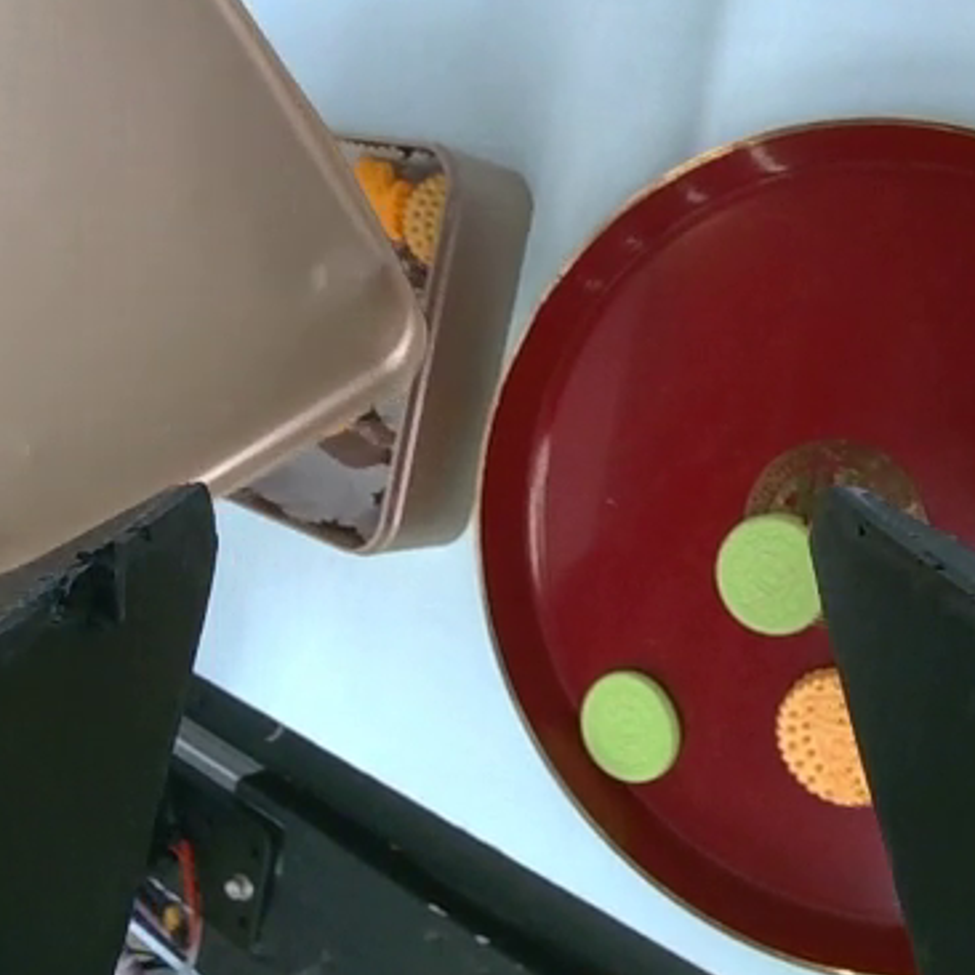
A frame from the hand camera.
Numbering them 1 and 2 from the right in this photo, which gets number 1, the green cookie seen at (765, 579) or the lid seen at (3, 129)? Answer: The green cookie.
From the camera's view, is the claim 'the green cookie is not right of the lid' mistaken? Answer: Yes.
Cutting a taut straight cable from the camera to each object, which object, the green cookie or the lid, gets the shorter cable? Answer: The lid.
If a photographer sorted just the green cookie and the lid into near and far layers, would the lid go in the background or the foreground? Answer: The foreground.
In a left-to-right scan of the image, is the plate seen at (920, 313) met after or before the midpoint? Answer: After.
